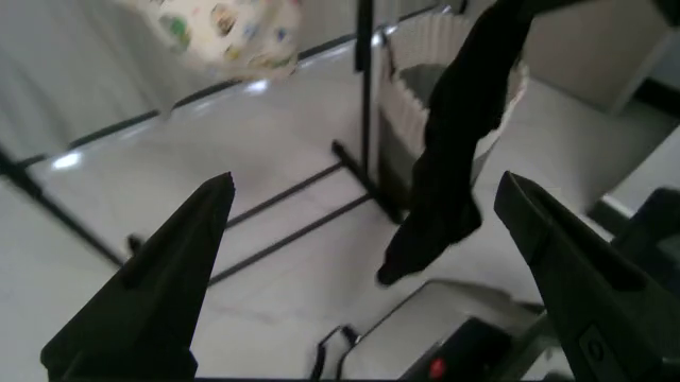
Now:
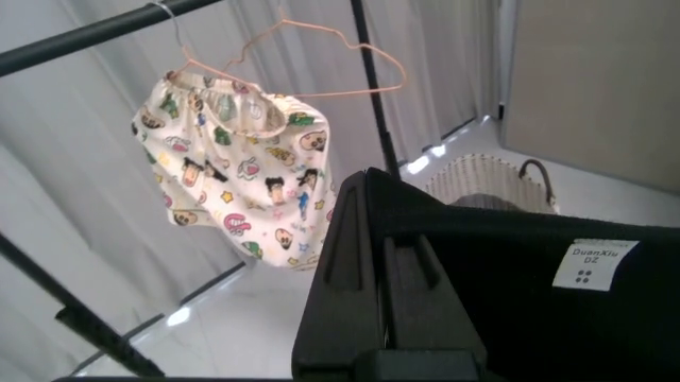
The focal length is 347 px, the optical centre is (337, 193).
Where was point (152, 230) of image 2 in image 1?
[24, 37]
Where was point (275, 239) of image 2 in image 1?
[210, 21]
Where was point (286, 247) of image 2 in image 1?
[225, 32]
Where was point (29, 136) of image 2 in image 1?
out of view
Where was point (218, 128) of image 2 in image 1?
out of view
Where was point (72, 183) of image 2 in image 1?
out of view
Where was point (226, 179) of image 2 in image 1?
out of view
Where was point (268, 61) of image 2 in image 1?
out of view
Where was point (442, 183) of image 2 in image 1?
[406, 41]
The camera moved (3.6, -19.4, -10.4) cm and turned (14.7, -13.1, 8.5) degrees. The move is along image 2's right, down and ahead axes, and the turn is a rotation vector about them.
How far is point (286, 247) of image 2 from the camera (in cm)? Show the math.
Same point in image 1: (225, 32)
Lens distortion: small
Without the rotation = (225, 32) rotated by (-14.7, 13.1, -8.5) degrees = (299, 146)
Parallax in y = 146 - 247 = -101 px
Pixels from centre = 146 - 193 = -47 px
Depth = (focal length * move down - pixels from centre * move ahead) / parallax = (347 * (-19.4) - (-47) * (-10.4)) / (-101) = (-6731.8 - 488.8) / (-101) = -7220.6 / (-101) = 71.5 cm
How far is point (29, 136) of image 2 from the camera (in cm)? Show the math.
Same point in image 1: out of view, so can't triangulate
Depth ~ 104.9 cm
